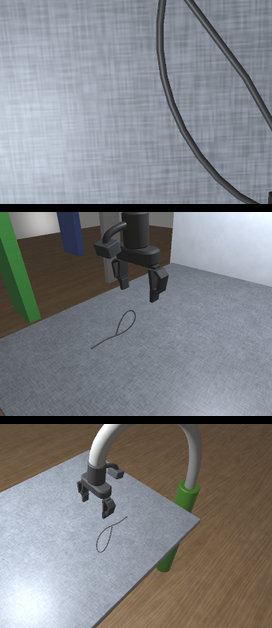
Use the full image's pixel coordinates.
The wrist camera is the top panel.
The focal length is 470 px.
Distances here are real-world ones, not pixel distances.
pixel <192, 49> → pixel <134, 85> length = 0.032 meters
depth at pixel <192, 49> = 0.215 meters
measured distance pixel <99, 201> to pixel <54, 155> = 0.033 meters
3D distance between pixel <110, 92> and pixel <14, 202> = 0.075 meters
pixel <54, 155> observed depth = 0.232 meters
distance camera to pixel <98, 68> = 0.219 meters
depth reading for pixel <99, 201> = 0.239 meters
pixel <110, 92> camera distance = 0.222 meters
